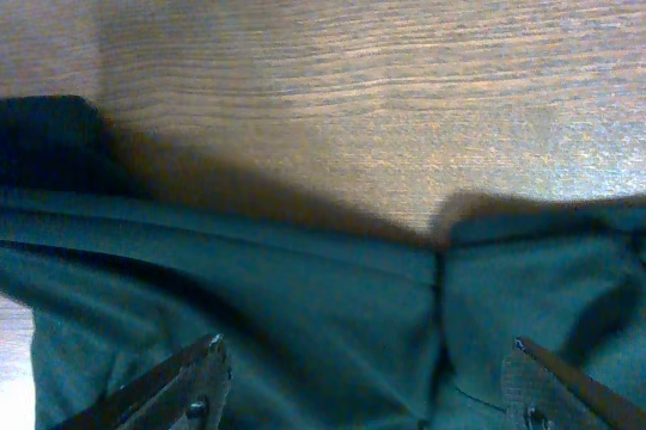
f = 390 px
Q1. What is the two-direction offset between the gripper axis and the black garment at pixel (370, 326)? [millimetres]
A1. Right by 3 millimetres, down by 99 millimetres.

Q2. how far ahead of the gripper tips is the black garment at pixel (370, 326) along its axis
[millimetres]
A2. Roughly 125 millimetres.

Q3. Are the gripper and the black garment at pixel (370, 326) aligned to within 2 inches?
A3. No.

